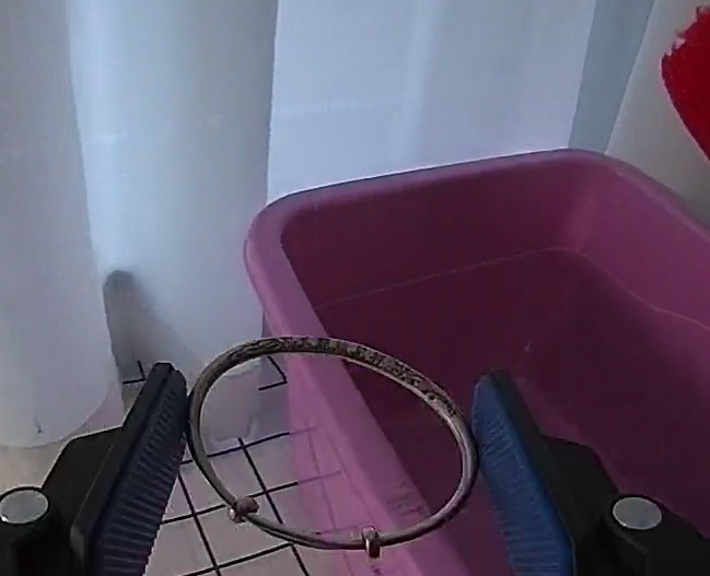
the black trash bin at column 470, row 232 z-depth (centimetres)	No black trash bin visible.
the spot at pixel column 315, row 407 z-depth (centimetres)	24.4
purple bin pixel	column 595, row 389
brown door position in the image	No brown door visible.
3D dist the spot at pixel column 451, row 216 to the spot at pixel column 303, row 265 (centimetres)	9.3
